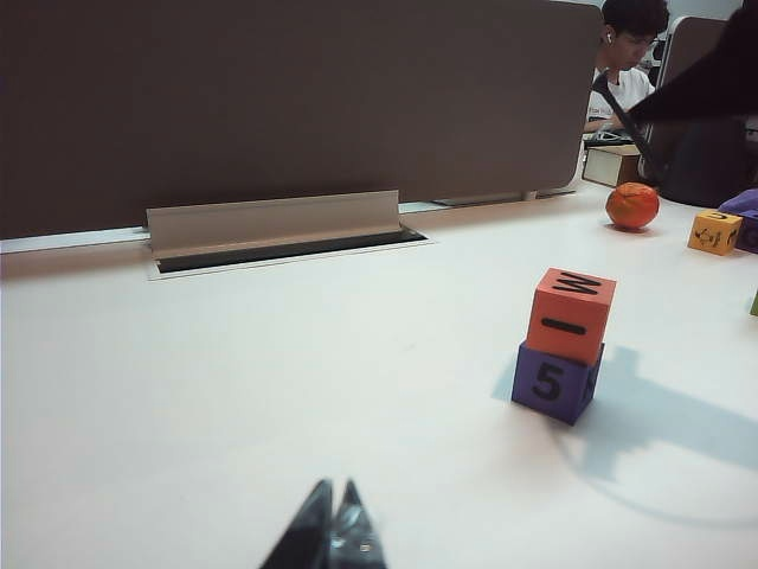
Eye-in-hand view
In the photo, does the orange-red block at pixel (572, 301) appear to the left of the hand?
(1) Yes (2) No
2
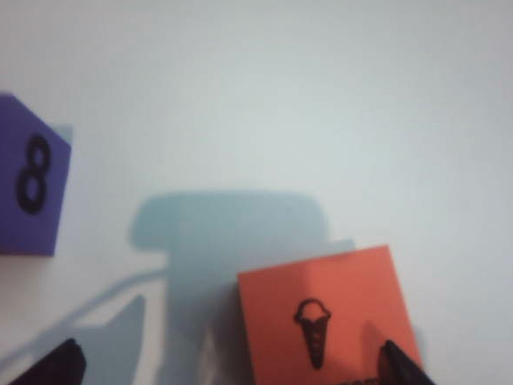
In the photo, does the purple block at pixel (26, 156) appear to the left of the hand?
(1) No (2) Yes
2
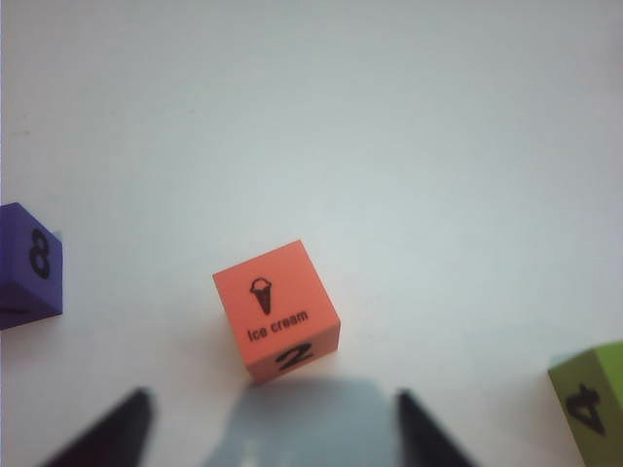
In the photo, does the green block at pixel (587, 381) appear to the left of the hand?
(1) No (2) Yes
1
